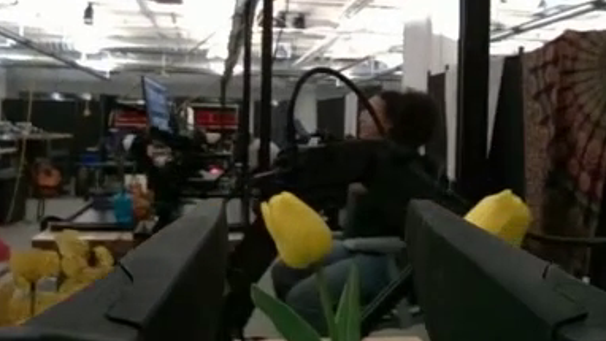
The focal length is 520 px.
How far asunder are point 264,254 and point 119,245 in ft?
4.01

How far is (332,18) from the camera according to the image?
17.442ft

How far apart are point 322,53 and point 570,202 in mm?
3218

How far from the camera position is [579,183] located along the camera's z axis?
8.978ft

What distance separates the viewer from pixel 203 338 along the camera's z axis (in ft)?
0.27

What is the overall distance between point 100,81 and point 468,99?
524.6 cm

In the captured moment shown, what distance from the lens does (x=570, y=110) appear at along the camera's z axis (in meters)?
2.84

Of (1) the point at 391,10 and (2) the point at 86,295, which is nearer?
(2) the point at 86,295

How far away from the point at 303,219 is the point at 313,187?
0.709 ft

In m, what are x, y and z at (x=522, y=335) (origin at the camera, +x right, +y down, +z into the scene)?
(0.028, 0.021, 0.069)

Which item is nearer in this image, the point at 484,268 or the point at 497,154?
the point at 484,268

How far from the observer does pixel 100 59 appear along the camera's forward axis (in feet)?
17.66

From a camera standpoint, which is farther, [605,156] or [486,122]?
[605,156]

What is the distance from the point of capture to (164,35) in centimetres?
541.4

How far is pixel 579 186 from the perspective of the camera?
2.74m

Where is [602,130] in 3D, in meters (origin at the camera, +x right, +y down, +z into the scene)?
(1.474, -0.200, 2.594)

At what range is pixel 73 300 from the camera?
2.51 inches

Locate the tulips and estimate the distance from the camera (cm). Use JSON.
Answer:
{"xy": [297, 229], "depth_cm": 29.2}
